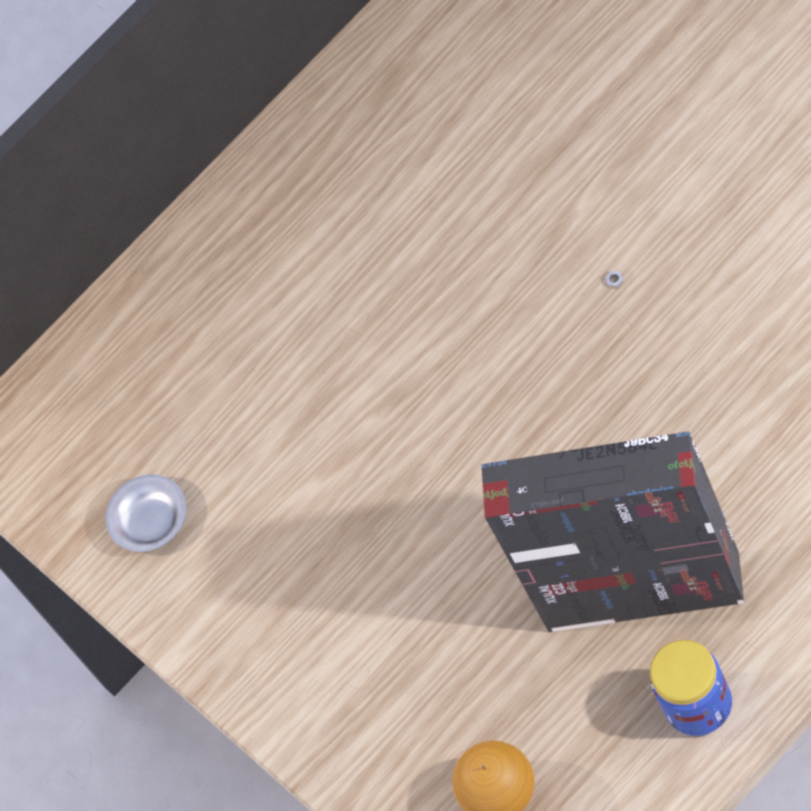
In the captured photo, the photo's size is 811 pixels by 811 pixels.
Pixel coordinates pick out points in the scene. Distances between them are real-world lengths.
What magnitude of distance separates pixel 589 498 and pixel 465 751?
316mm

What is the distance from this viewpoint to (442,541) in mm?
3525

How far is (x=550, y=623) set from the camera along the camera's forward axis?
11.259 feet

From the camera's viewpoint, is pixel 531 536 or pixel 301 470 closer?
pixel 531 536

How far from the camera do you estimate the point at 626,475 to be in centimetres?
319.3

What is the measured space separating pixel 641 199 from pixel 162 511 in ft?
1.94

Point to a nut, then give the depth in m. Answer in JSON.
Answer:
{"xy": [612, 276], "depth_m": 3.604}

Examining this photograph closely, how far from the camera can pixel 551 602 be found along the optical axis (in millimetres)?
3387

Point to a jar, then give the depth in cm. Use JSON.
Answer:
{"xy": [690, 688], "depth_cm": 328.7}

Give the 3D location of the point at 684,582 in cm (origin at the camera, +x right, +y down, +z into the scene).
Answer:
(26.8, 17.0, 336.3)

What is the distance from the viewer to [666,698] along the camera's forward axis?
10.810ft

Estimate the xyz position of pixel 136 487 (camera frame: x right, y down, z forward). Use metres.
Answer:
(-0.277, 0.085, 3.625)

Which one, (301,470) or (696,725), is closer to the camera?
(696,725)

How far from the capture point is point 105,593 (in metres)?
3.60

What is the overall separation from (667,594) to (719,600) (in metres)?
0.06

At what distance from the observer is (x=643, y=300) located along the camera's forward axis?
358.9 centimetres

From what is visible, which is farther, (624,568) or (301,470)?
(301,470)

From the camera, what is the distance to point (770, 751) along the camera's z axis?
334.1 cm

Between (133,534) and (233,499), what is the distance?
0.11 meters
